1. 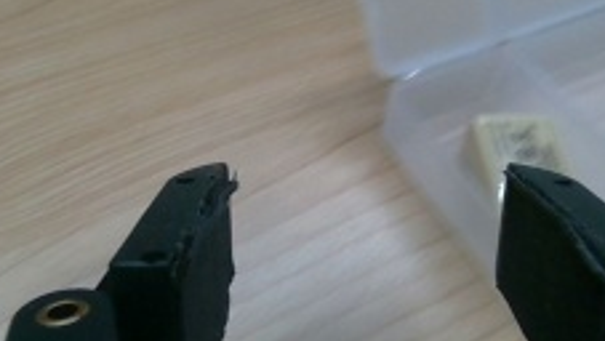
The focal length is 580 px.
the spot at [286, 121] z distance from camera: 0.165 metres
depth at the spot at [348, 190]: 0.153 metres
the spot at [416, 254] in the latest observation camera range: 0.143 metres
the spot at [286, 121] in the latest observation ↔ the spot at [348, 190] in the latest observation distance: 0.028 metres
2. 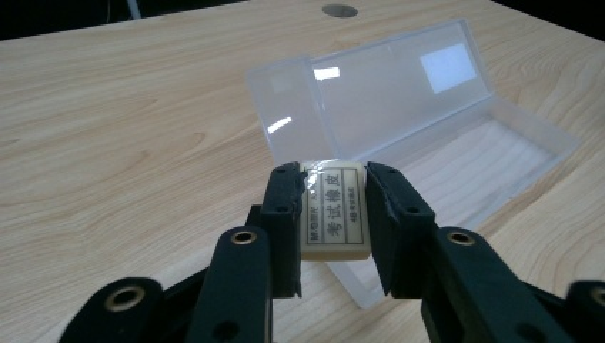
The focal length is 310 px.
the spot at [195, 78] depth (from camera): 0.291 metres
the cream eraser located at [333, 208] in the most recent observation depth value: 0.100 metres
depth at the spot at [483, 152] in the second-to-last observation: 0.159 metres
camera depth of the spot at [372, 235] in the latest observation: 0.092 metres
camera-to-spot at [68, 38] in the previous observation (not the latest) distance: 0.177 metres
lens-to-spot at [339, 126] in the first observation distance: 0.166 metres
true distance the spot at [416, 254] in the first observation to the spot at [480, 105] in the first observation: 0.057 metres
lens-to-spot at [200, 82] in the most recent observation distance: 0.286 metres
